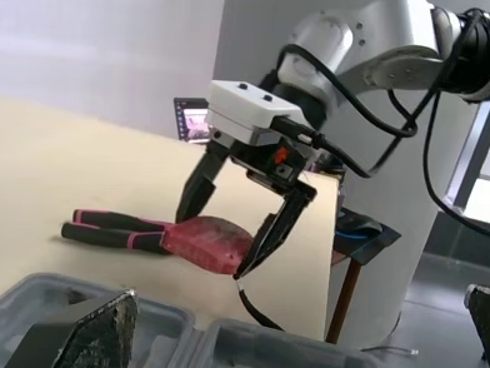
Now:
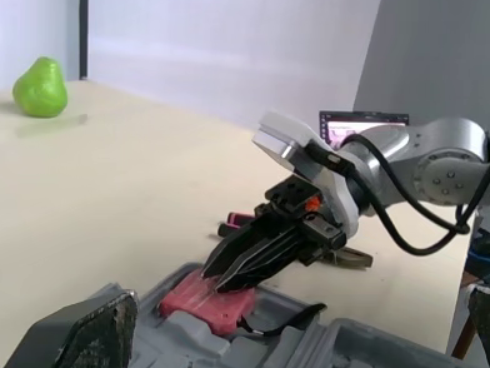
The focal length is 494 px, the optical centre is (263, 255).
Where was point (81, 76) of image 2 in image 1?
out of view
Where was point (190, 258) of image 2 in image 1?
[33, 268]
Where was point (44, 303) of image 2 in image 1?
out of view
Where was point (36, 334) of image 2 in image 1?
on the gripper
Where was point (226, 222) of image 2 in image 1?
[72, 221]
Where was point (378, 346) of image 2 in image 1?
[259, 344]
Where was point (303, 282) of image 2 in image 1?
[170, 282]
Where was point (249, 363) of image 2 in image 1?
out of view
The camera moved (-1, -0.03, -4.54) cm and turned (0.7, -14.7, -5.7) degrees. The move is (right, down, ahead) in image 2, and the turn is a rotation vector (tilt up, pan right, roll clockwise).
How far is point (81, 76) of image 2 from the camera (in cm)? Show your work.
Match in image 1: out of view, so can't triangulate
Depth ≈ 103.1 cm
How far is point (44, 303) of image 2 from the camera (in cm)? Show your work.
Match in image 1: out of view, so can't triangulate
Depth ≈ 33.5 cm
